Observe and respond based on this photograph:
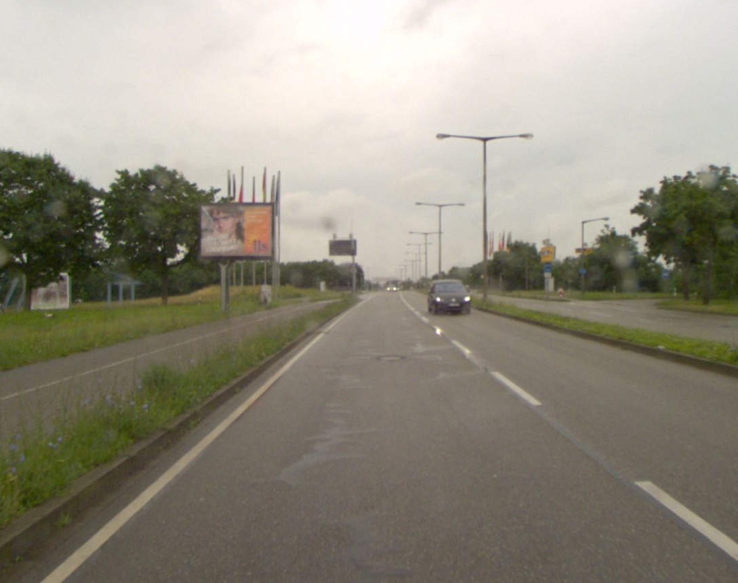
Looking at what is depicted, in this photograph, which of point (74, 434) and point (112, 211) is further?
point (112, 211)

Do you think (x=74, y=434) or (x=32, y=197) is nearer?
(x=74, y=434)

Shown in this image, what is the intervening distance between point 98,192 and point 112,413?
54372 mm

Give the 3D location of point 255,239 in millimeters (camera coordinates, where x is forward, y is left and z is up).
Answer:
(30372, 5589, 2528)

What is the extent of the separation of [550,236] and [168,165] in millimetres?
35400

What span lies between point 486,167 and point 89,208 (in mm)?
35057

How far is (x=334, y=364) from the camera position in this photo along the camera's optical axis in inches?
509

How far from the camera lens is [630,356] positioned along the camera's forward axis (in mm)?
12932

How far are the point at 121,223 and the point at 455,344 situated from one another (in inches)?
1860

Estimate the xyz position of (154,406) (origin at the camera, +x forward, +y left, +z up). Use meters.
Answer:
(7.24, 2.50, -1.35)

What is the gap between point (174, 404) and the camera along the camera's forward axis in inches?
293

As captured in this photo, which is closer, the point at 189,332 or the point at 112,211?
the point at 189,332

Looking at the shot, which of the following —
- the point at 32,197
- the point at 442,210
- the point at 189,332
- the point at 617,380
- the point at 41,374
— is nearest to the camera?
the point at 617,380

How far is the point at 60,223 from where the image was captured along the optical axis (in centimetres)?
4920

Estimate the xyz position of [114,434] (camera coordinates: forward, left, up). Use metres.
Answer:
(5.84, 2.40, -1.34)

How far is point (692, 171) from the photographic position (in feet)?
131

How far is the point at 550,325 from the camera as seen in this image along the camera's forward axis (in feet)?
65.2

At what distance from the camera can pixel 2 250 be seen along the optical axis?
4752 cm

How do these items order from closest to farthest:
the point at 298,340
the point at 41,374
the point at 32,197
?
the point at 41,374 → the point at 298,340 → the point at 32,197

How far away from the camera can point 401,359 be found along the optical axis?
1376 centimetres

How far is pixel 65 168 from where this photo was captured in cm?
5190

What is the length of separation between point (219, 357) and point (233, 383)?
0.50 m

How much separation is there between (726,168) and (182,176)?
146ft
